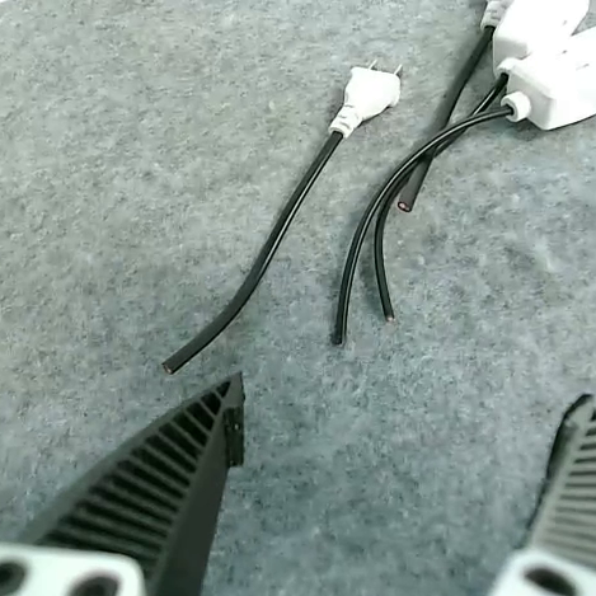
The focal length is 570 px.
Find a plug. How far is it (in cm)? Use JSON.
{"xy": [374, 89], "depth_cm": 24.9}
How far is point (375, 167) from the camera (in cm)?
24.3
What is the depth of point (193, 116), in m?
0.283
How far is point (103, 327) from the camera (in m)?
0.233
